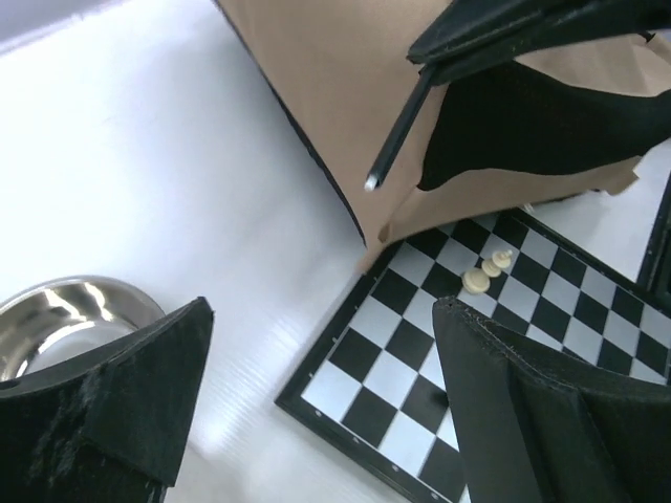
For alignment with the steel bowl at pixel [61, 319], the direction of travel is left.
In the pointing direction, the distance still to close between the jaws and the steel bowl is 85 mm.
